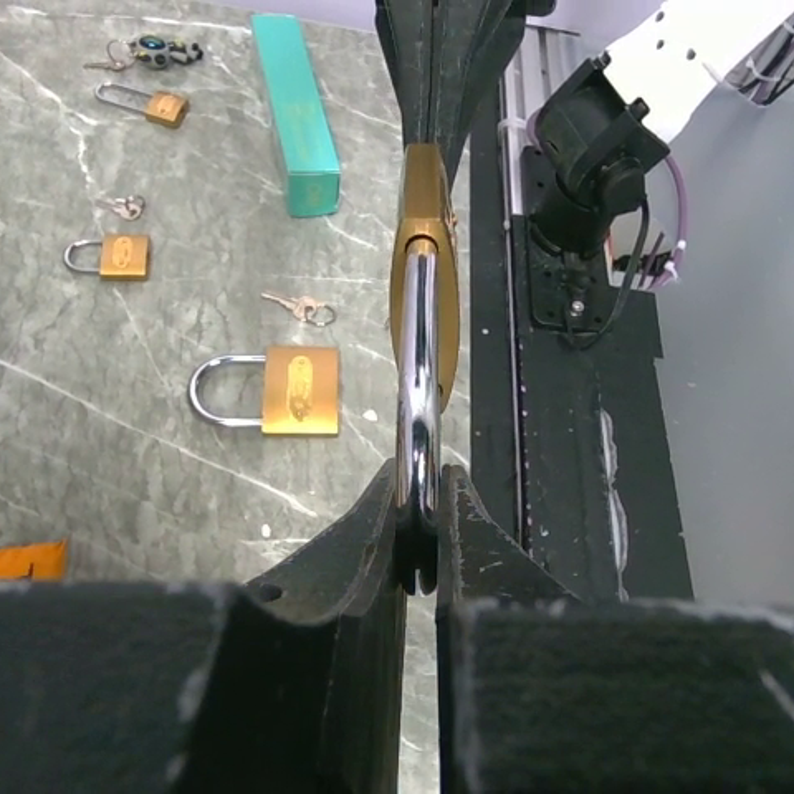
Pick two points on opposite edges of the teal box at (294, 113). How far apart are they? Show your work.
Actual size ≈ 4.1 cm
Opposite edges: (272, 118), (322, 108)
Size in the image = √((322 - 272)² + (118 - 108)²) = 51 px
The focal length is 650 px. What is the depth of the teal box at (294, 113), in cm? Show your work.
Depth = focal length × actual size / size in the image = 650 × 4.1 / 51 = 52.3 cm
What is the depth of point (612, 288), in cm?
54.7
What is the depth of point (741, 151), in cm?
67.7
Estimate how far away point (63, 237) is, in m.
0.477
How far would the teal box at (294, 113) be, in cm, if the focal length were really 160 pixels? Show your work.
Depth = focal length × actual size / size in the image = 160 × 4.1 / 51 = 12.9 cm
